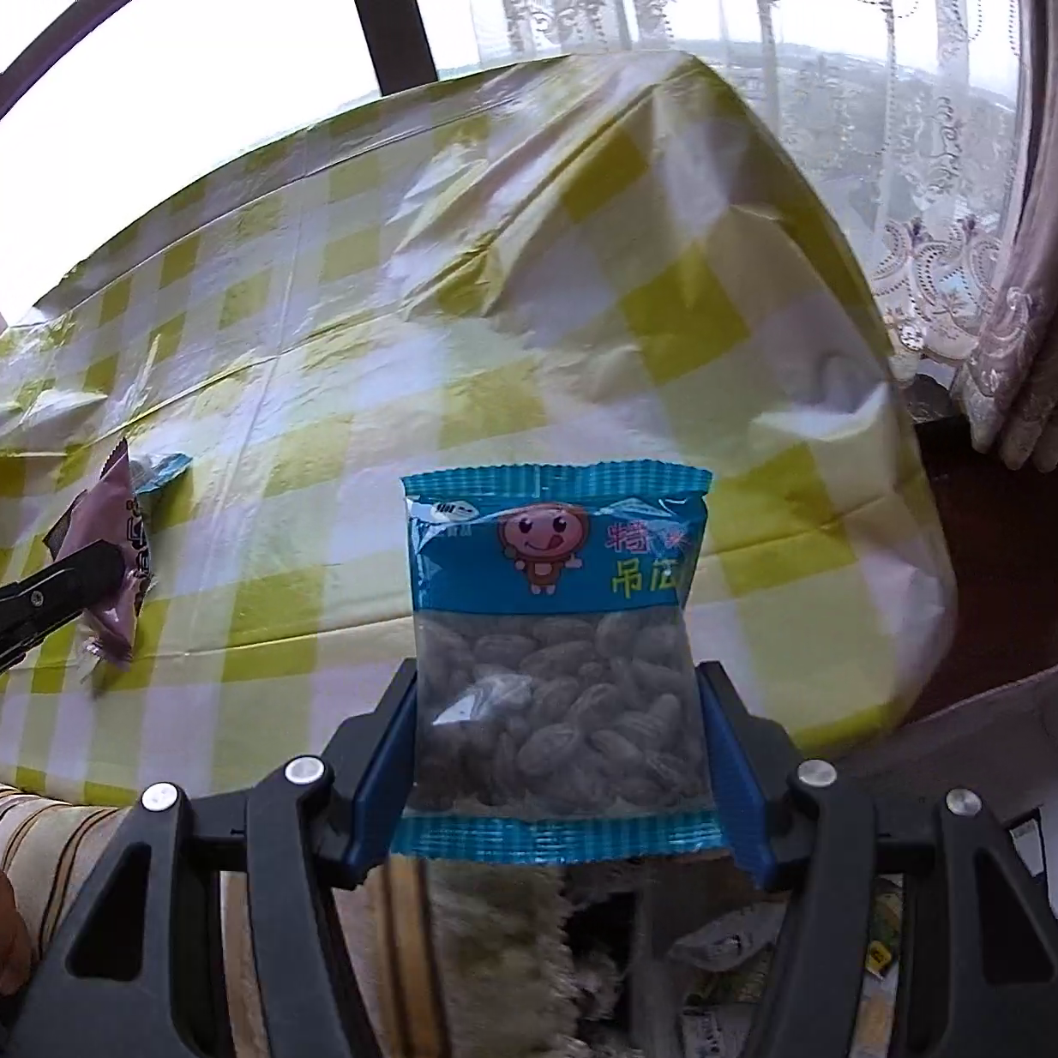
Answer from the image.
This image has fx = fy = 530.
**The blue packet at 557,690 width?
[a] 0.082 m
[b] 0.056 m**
b

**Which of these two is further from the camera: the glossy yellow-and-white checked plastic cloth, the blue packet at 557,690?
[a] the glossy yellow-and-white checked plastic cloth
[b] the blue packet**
a

